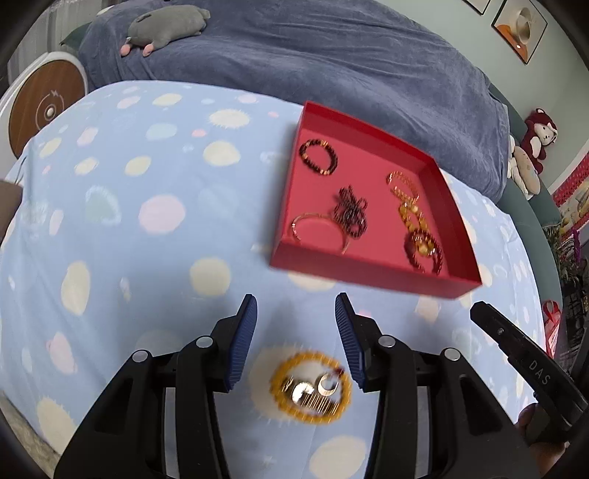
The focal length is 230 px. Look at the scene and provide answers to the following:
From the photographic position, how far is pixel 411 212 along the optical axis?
291mm

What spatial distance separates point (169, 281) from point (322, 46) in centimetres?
115.2

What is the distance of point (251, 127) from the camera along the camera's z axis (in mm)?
292

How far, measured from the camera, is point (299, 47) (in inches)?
30.76

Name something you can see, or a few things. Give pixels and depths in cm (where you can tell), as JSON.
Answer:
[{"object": "yellow bead bracelet", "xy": [311, 387]}, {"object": "spotted blue bedspread", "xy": [110, 258], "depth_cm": 14.8}, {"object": "dark blue blanket", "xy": [331, 66], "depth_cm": 73.7}]

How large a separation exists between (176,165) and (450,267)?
36.2 centimetres

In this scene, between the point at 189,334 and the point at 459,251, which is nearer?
the point at 189,334

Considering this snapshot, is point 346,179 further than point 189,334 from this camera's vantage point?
Yes

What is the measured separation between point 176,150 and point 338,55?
1004 millimetres

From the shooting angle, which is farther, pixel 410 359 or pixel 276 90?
pixel 276 90

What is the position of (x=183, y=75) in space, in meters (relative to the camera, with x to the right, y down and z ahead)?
(-0.404, -0.596, 0.591)

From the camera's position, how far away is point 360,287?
0.671 feet

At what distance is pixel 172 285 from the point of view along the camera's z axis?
157 mm

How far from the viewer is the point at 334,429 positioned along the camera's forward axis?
0.425 ft

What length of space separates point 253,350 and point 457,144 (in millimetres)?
1115

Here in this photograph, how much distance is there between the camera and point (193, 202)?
0.201 metres

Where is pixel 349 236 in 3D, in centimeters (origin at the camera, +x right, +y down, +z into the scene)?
(5.7, -0.3, 23.1)

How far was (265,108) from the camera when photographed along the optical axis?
1.096ft
